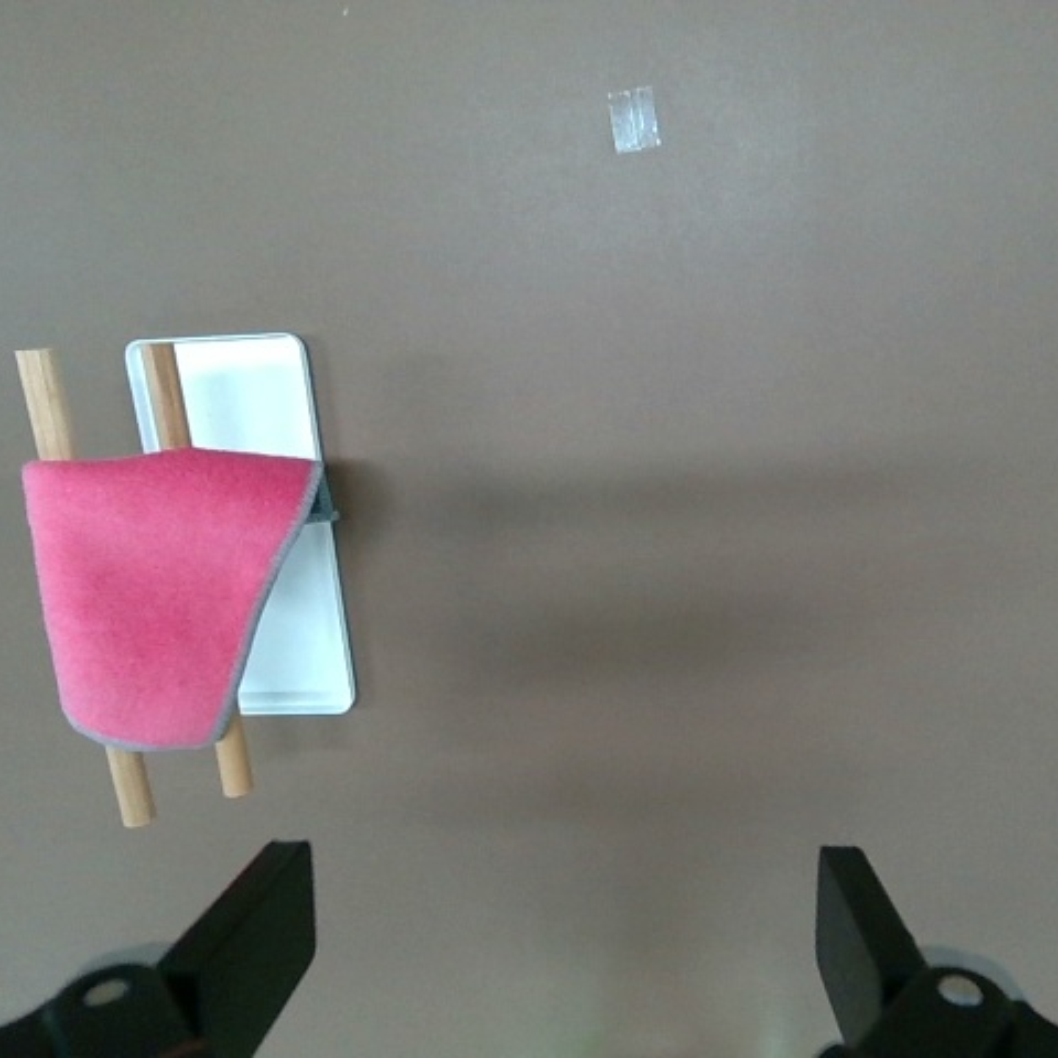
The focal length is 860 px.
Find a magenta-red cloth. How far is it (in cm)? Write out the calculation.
Location: (159, 549)
Opposite edges: (169, 450), (195, 746)
Size in pixels = √((195 - 169)² + (746 - 450)²) = 297 px
Real size ≈ 15.2 cm
Distance from the camera = focal length · real size / size in pixels = 860 · 15.2 / 297 = 44.0 cm
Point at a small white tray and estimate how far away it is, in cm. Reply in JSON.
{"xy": [247, 386], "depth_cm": 51.0}
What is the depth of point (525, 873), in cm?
59.1
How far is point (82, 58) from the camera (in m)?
0.469
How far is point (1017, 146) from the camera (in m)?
0.452
